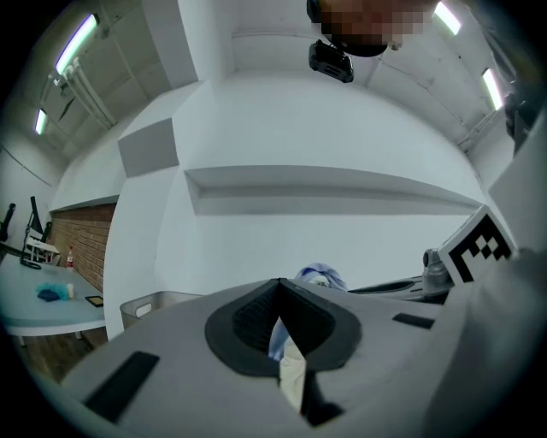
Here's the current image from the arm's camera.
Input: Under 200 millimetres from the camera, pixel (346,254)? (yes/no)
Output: no
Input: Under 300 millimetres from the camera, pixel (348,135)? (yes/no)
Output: no
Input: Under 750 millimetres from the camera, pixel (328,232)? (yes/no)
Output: yes
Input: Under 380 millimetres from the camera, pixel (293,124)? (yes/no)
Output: no
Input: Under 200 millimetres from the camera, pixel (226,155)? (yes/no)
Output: no
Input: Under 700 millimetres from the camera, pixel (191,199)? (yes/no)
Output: yes
